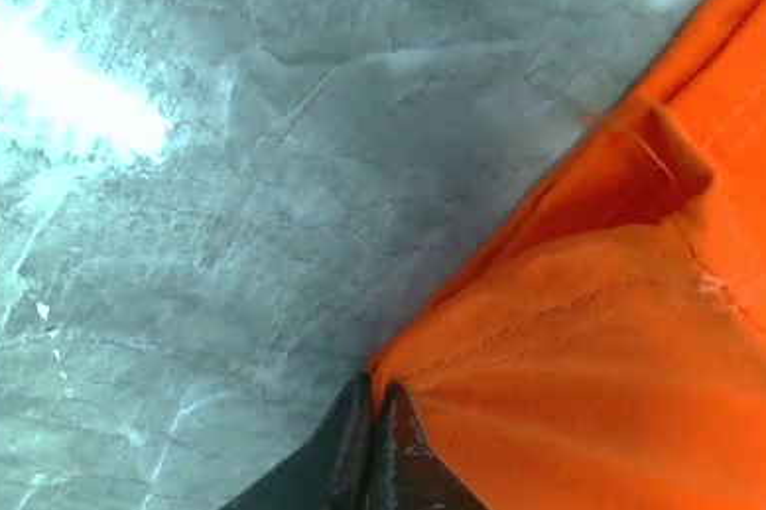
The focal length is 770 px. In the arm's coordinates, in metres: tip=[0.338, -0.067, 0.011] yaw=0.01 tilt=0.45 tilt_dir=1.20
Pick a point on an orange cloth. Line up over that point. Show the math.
Orange cloth: at (749, 335)
Spot straight below the gripper: (378, 396)
Gap right in the image ~ 0.069 m
Gap up in the image ~ 0.013 m
Image right, in the arm's axes = (cos(yaw), sin(yaw)) = (cos(0.01), sin(0.01)) = (1.000, 0.010)
Image up, in the arm's axes = (-sin(yaw), cos(yaw)) = (-0.010, 1.000)
Move = gap right * image right + gap up * image up = 0.069 * (1.000, 0.010) + 0.013 * (-0.010, 1.000) = (0.069, 0.014) m
Goal = tip + move = (0.338, -0.067) + (0.069, 0.014) = (0.407, -0.053) m
Distance to move = sqrt(0.069**2 + 0.014**2) = 0.070 m
Already lined up (within 0.02 m)? 0.070 >= 0.02, so no
